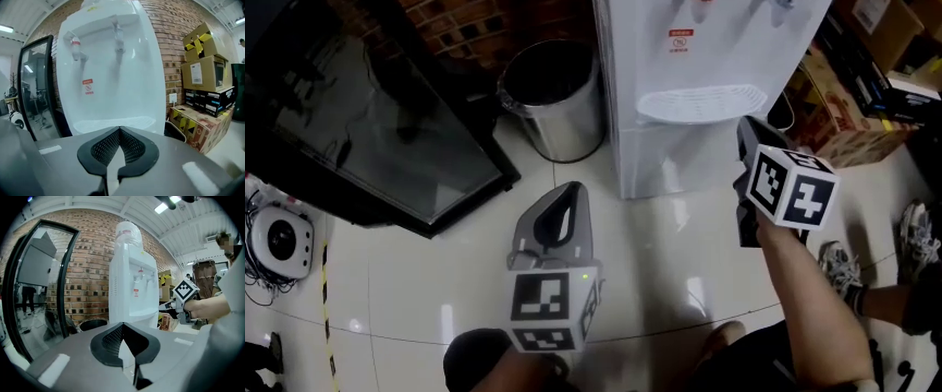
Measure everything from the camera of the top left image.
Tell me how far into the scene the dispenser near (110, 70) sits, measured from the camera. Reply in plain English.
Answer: Maybe 16.9 centimeters.
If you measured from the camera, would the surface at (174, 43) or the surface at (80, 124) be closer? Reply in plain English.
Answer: The surface at (80, 124) is nearer the lens.
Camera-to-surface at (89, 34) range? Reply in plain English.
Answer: Roughly 14.2 centimeters.
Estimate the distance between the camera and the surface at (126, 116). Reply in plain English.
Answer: It's 19.1 centimeters away.
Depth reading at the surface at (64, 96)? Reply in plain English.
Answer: Somewhere near 16.1 centimeters.
